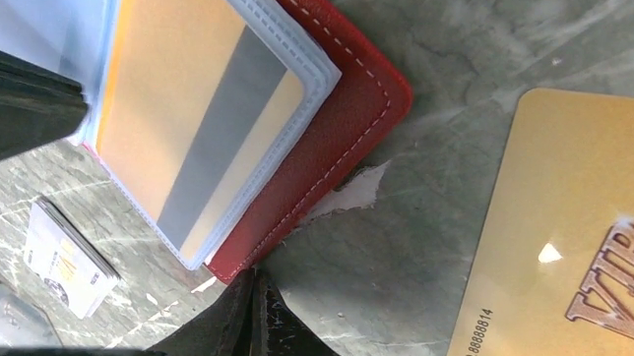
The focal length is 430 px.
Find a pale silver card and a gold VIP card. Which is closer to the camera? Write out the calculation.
Pale silver card: pixel (68, 259), depth ≈ 23.1 cm
Gold VIP card: pixel (590, 277), depth ≈ 8.9 cm
Depths: 8.9 < 23.1
Closer to the camera: gold VIP card
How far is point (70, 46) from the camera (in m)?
0.13
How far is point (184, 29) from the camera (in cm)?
10.0
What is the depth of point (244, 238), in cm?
13.8
